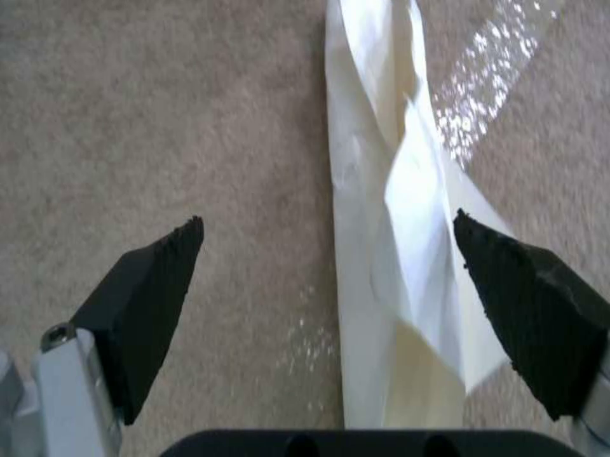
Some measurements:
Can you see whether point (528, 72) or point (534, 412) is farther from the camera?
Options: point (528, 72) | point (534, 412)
point (528, 72)
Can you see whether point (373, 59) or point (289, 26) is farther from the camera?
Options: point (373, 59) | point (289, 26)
point (289, 26)
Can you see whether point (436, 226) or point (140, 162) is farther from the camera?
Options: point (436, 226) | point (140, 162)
point (140, 162)
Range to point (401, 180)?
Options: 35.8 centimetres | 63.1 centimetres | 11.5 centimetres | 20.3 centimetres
11.5 centimetres
